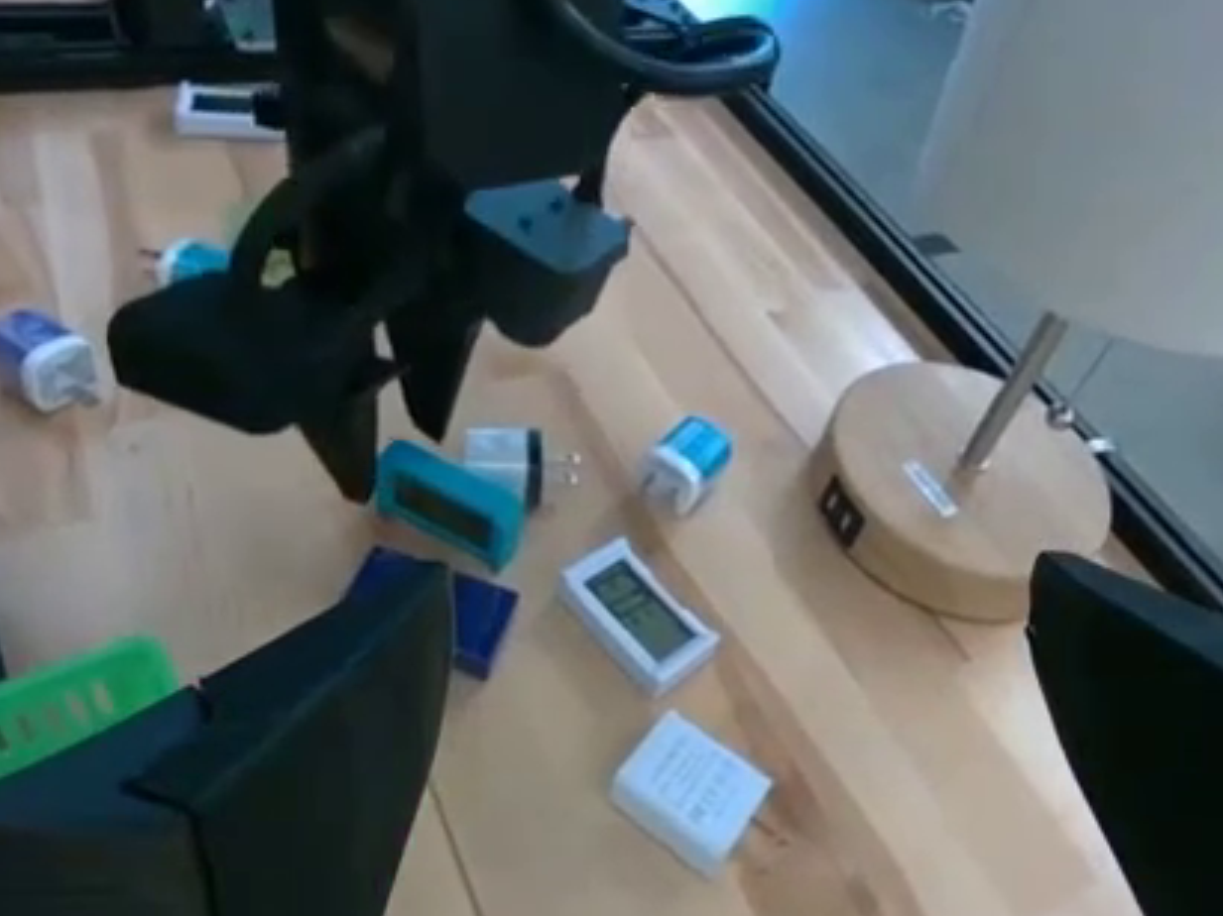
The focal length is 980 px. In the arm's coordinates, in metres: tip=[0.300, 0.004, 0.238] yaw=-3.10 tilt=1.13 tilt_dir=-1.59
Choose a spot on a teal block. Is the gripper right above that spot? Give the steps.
Teal block: pixel (450, 501)
Going straight down, the gripper lands: below the image
Offset right in the image: about -0.070 m
Offset up in the image: about 0.193 m
Image right, in the arm's axes = (cos(yaw), sin(yaw)) = (cos(-3.10), sin(-3.10)) = (-0.999, -0.042)
Image up, in the arm's axes = (-sin(yaw), cos(yaw)) = (0.042, -0.999)
Move = offset right * image right + offset up * image up = -0.070 * (-0.999, -0.042) + 0.193 * (0.042, -0.999) = (0.078, -0.190) m
Goal = tip + move = (0.300, 0.004) + (0.078, -0.190) = (0.378, -0.186) m
Length of the move = sqrt(0.078^2 + (-0.190)^2) = 0.205 m
Lined up (within 0.02 m)? 0.205 >= 0.02, so no
